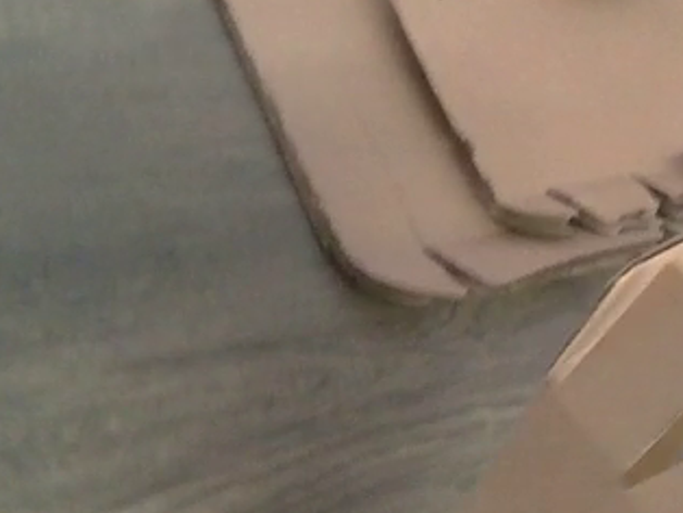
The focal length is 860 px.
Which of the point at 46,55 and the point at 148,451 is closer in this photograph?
the point at 148,451

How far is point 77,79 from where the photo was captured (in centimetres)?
53.1

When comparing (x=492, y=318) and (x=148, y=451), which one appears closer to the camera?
(x=148, y=451)

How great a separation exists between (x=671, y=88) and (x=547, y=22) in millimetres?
125

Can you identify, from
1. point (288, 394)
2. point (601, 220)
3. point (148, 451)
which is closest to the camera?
point (148, 451)

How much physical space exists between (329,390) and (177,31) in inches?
10.21

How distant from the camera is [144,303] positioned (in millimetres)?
468

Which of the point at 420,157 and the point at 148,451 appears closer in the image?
the point at 148,451

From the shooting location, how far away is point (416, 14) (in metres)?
0.62

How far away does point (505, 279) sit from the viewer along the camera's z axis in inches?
20.24

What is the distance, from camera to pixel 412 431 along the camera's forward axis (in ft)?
1.57

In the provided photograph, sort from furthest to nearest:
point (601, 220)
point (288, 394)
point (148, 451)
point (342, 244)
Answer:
point (601, 220) → point (342, 244) → point (288, 394) → point (148, 451)

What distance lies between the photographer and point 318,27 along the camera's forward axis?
2.015ft

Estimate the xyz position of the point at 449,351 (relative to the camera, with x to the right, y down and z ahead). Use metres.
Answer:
(0.066, 0.058, 0.514)

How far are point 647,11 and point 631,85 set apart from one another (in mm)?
98

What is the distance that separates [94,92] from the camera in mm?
529

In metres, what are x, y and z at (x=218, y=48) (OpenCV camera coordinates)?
(-0.078, -0.135, 0.581)

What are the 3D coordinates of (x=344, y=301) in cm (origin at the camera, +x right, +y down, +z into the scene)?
(0.3, 2.7, 50.9)

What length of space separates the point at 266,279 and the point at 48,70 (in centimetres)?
17.4

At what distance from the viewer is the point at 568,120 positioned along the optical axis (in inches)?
24.98

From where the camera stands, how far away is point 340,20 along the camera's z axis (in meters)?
0.62

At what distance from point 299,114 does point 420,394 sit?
0.649 feet

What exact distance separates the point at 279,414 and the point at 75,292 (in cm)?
12.0
